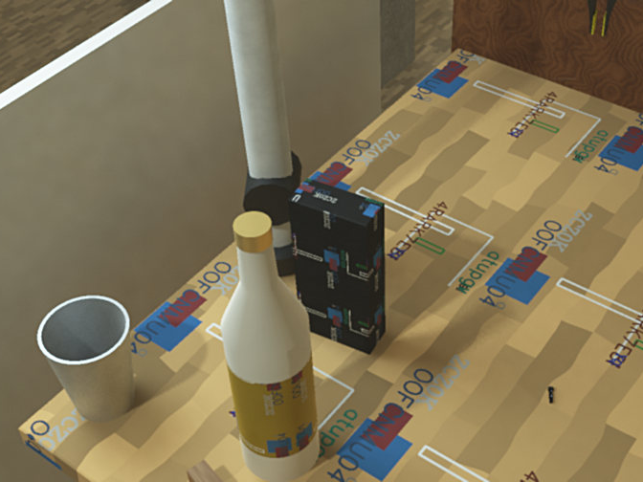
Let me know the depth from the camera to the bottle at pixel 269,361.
About 85.7 cm

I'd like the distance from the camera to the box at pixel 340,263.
About 101.5 cm

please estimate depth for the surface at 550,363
About 106.9 cm

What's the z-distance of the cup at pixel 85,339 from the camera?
About 104.9 cm

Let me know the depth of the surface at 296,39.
About 143.7 cm

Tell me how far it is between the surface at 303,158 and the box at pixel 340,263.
About 58.7 cm

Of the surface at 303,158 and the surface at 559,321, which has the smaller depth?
The surface at 559,321

